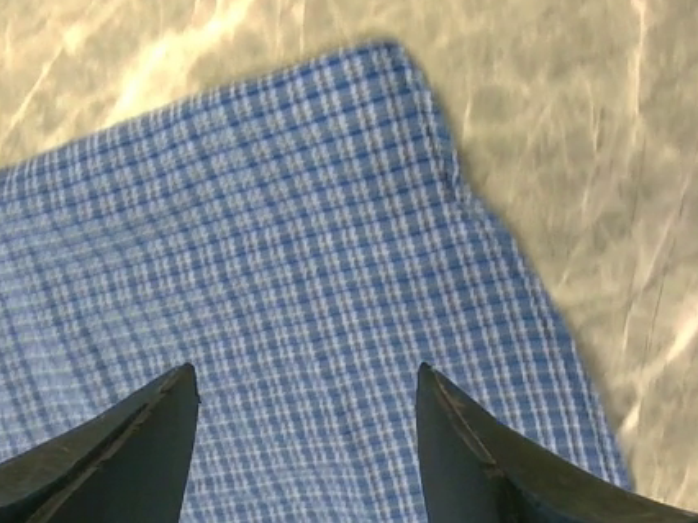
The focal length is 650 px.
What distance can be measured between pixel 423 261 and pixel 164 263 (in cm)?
9.5

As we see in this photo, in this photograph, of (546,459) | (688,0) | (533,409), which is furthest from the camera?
(533,409)

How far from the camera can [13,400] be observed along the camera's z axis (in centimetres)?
26.5

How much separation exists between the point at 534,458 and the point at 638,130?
5.40 inches

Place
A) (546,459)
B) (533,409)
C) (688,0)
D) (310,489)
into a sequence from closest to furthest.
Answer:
(546,459) → (688,0) → (533,409) → (310,489)

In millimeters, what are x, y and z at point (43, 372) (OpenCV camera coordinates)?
(-126, 46, 258)

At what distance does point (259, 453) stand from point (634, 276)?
14.9 centimetres

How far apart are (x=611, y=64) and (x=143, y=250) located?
167 mm

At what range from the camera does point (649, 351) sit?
208 millimetres

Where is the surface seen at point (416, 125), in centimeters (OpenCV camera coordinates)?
(2.1, -4.3, 20.7)

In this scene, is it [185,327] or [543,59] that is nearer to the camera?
[543,59]

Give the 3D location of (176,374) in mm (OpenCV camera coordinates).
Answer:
(-36, 24, 133)

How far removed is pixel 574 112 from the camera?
19.7 cm

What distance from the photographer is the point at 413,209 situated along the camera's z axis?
0.212 meters

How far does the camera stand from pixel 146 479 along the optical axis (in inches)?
4.09

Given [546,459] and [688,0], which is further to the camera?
[688,0]

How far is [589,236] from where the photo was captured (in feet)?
0.670

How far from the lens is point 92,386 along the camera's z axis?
0.255 meters

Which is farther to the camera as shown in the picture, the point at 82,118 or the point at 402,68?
the point at 82,118

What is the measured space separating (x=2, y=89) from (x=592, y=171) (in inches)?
8.12

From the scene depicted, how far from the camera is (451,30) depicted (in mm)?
199

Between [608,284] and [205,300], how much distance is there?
139mm

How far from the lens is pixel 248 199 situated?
224 mm
